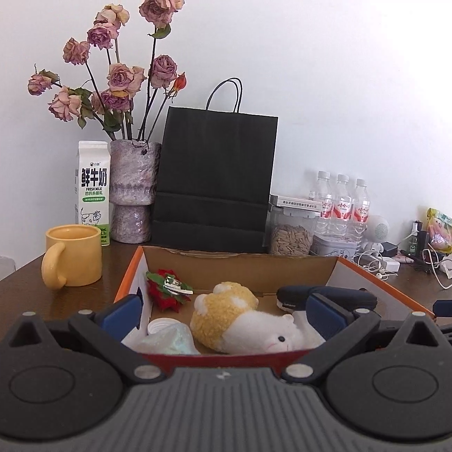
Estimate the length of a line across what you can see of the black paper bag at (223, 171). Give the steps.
Actual span ≈ 24.9 cm
Edges: (160, 163), (271, 177)
Apparent span = √((271 - 160)² + (177 - 163)²) = 112 px
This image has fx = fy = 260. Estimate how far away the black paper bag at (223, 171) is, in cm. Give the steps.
Depth = focal length · actual span / apparent span = 260 · 24.9 / 112 = 57.8 cm
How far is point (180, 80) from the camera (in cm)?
41.2
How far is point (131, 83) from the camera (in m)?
0.426
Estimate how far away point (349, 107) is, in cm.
63.6
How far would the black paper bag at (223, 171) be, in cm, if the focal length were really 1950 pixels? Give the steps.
Depth = focal length · actual span / apparent span = 1950 · 24.9 / 112 = 433.5 cm
